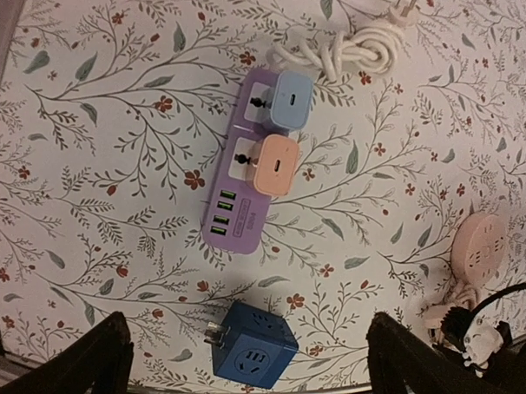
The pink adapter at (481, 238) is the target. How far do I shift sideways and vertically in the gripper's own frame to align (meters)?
0.298 meters right, 0.103 meters down
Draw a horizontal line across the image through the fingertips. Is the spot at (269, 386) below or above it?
below
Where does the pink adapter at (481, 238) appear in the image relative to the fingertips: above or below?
above
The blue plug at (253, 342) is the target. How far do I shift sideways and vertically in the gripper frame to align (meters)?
0.004 meters right, 0.132 meters down
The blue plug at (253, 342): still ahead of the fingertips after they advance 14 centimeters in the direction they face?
no
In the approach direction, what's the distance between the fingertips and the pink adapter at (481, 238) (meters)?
0.176 meters
